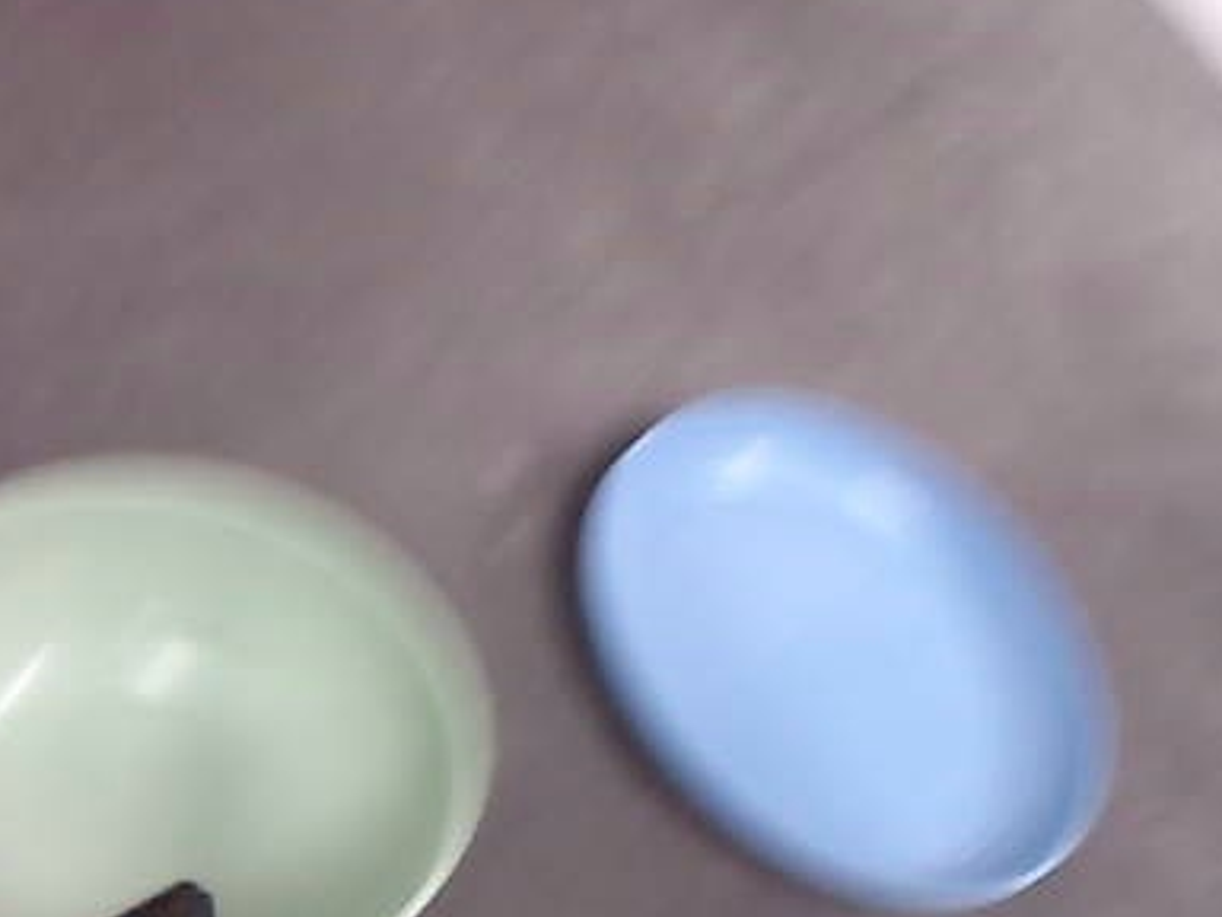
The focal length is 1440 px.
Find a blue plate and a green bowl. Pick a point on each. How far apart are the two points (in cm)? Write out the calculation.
Blue plate: pixel (841, 644), depth ≈ 51.5 cm
Green bowl: pixel (135, 676), depth ≈ 37.6 cm
Gap across the image ≈ 19.2 cm
Depth gap = 51.5 - 37.6 = 13.9 cm
Distance = √(gap across the image² + depth gap²) = √(19.2² + 13.9²) = 23.7 cm
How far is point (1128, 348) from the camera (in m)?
0.756
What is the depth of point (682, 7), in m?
0.734
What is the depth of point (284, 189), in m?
0.514
